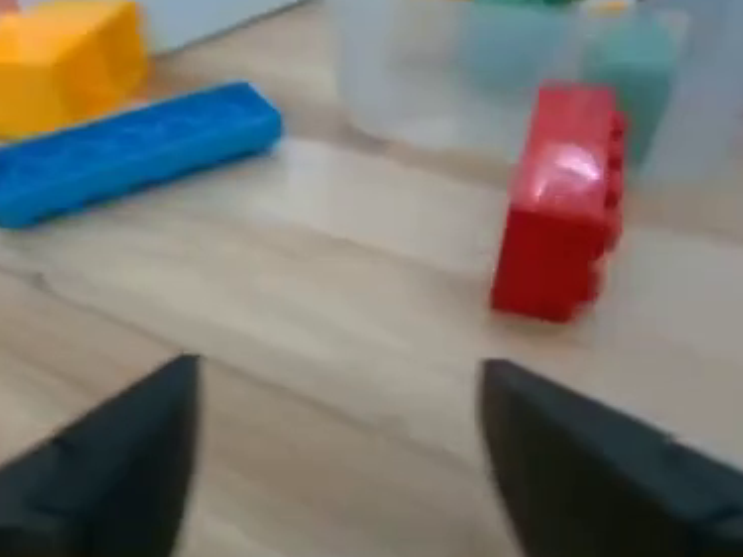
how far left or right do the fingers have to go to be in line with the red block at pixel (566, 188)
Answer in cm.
Right: 5.4 centimetres.
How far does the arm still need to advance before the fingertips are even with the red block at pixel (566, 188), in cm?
5.1 centimetres.
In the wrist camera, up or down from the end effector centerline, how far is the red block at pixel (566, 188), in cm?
Up: 2.1 centimetres.
